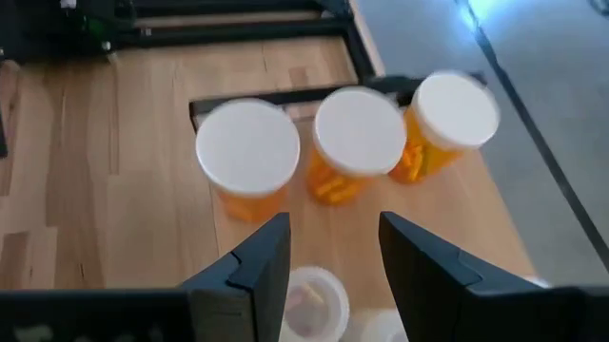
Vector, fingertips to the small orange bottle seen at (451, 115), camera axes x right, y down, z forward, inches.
[2.4, -1.9, 1.8]
